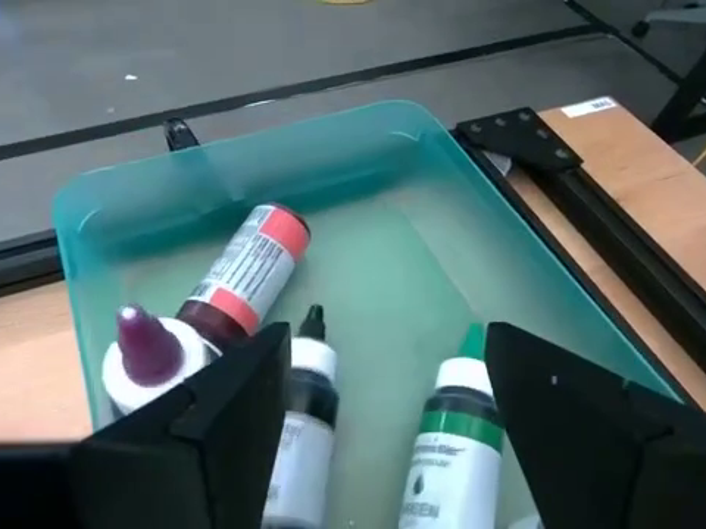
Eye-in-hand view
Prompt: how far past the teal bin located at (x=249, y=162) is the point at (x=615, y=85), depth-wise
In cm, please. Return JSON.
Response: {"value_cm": 172}

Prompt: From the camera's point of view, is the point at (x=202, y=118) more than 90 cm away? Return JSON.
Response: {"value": true}

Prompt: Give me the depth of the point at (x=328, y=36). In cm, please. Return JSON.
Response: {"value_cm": 202}

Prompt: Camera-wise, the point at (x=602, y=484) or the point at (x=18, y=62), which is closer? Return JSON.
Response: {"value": "point at (x=602, y=484)"}

